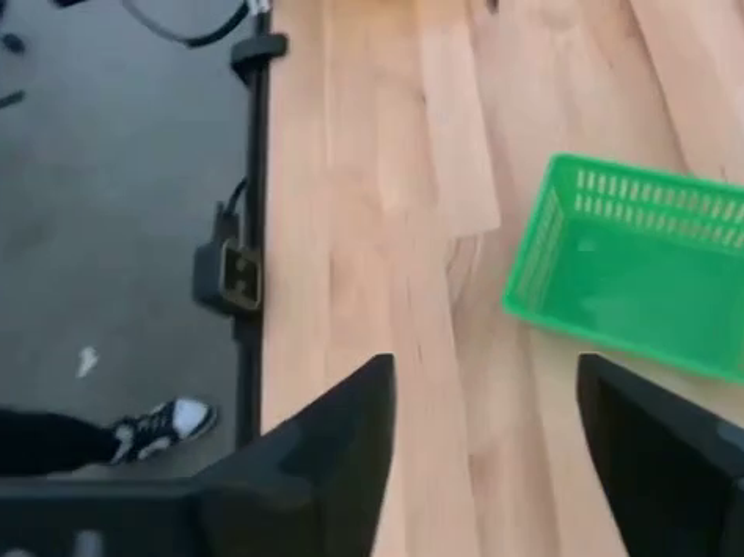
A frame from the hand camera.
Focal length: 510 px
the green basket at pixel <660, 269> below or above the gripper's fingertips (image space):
above
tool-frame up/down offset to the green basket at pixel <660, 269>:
5.3 centimeters down
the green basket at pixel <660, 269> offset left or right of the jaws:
13.4 centimeters right
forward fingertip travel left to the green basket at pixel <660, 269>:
22.9 centimeters
